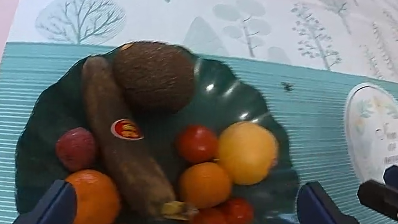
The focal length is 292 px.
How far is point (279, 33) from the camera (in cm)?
37.4
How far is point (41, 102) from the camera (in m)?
0.216
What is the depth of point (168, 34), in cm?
31.8
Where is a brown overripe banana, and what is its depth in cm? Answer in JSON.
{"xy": [123, 144], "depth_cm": 20.8}
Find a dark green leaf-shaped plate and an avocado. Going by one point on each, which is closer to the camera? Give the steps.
Dark green leaf-shaped plate: pixel (246, 87), depth ≈ 28.2 cm
Avocado: pixel (154, 76), depth ≈ 22.4 cm
Depths: 22.4 < 28.2
Closer to the camera: avocado
